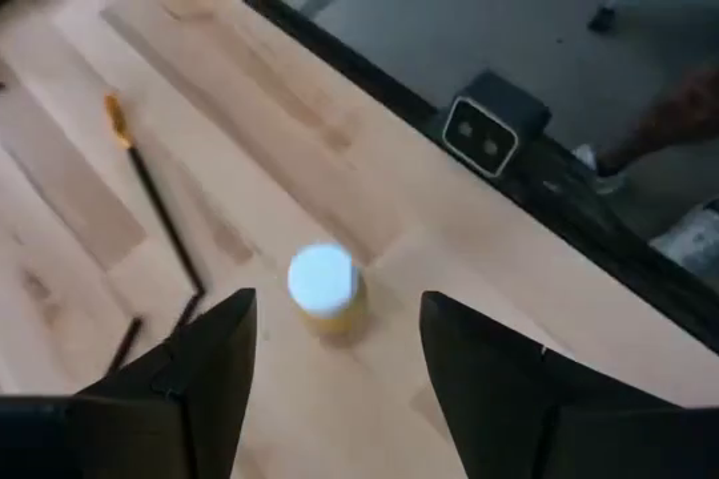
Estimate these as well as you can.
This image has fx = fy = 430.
The Euclidean distance from the gripper fingertips to the yellow bottle at pixel column 326, row 288 is 2.4 inches.
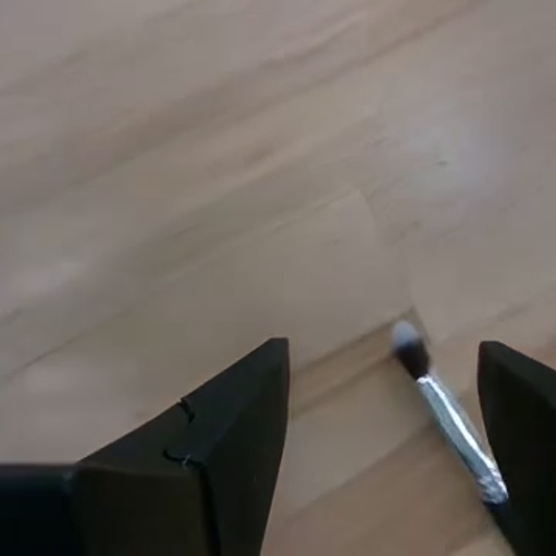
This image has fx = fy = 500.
The Euclidean distance from the gripper fingertips to the paintbrush at pixel column 447, row 416 is 1.0 inches.
